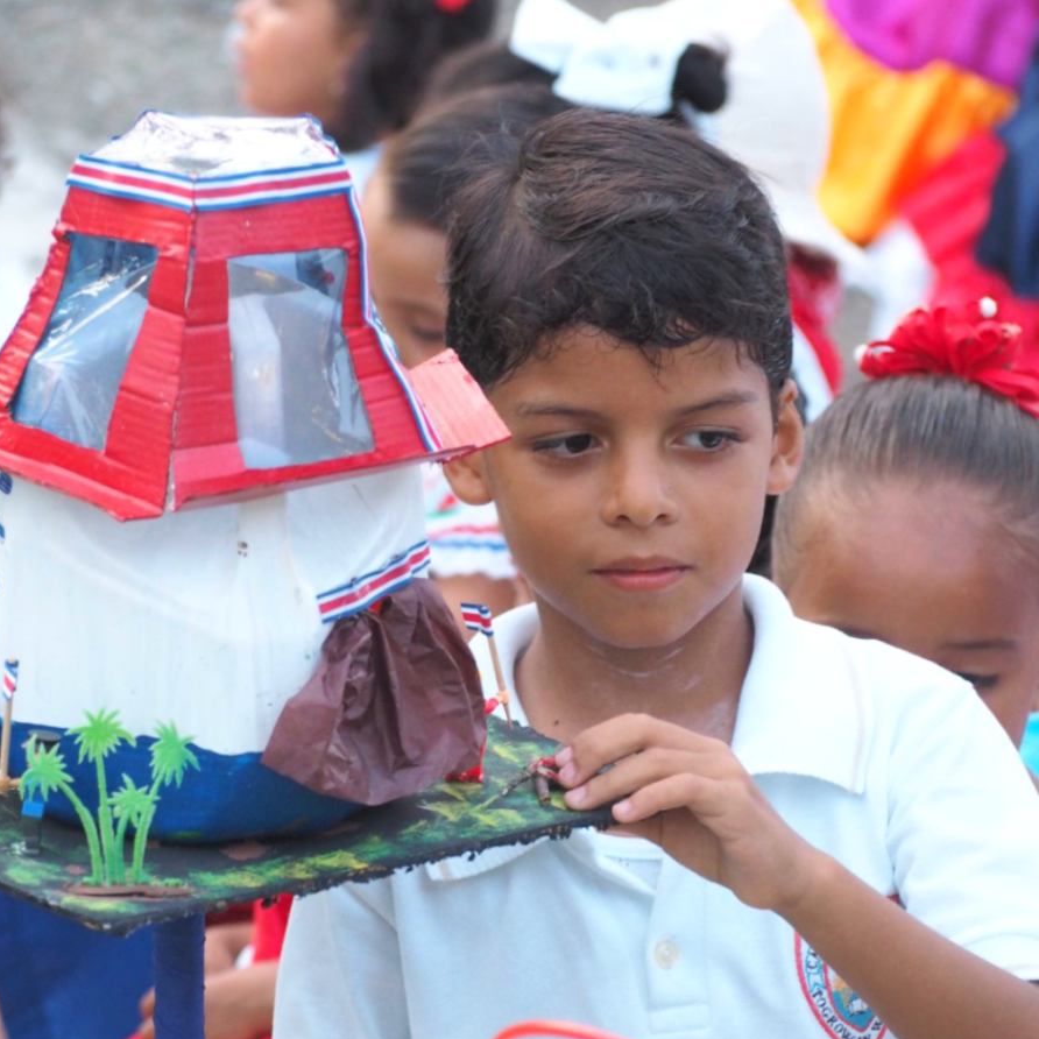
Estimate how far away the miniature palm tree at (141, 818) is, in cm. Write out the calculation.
Edges: (144, 786), (127, 883)
Actual size ≈ 3.8 cm
Size in the image = √((144 − 127)² + (883 − 786)²) = 98 px
Focal length ≈ 5580 px
Depth = focal length × actual size / size in the image = 5580 × 3.8 / 98 = 216.4 cm
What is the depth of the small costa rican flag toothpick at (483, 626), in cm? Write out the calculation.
Edges: (461, 602), (512, 720)
Actual size ≈ 5.2 cm
Size in the image = √((512 − 461)² + (720 − 602)²) = 129 px
Depth = focal length × actual size / size in the image = 5580 × 5.2 / 129 = 224.9 cm
